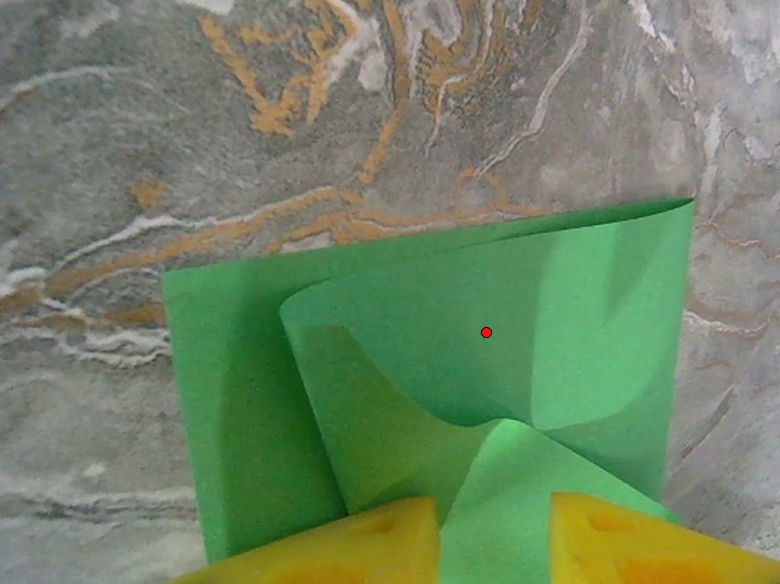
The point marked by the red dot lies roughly 31mm from the fingertips.
